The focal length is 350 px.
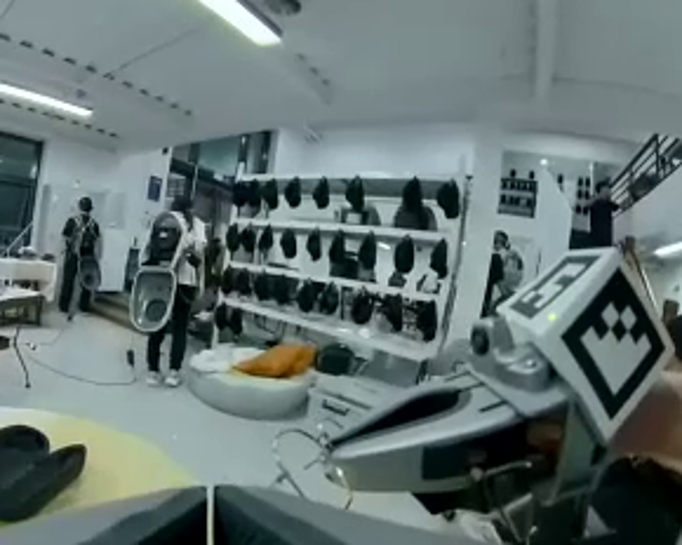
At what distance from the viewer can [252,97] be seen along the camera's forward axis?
12.066 ft

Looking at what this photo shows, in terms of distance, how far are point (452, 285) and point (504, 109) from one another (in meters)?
1.61

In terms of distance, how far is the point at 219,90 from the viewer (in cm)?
353.4

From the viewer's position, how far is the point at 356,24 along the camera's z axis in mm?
2451

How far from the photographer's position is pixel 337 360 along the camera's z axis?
302.3 cm

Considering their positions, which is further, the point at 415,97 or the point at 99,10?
the point at 415,97

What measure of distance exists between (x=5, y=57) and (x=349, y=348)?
411.3cm

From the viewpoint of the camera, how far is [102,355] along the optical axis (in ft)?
8.34

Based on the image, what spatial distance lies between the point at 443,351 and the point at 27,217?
530.1 cm

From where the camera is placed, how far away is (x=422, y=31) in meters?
2.47

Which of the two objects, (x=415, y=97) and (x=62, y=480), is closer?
(x=62, y=480)

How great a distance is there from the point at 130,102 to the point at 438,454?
4.43 metres

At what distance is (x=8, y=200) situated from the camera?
3.39 m

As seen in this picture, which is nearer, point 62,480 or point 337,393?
point 62,480

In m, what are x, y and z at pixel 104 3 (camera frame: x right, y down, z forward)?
(-1.535, -2.114, 1.949)

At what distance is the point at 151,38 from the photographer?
2502 mm

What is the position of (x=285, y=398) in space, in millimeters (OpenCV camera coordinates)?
(-340, 848, 2304)

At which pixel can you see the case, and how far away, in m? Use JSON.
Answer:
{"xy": [1, 473], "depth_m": 0.245}
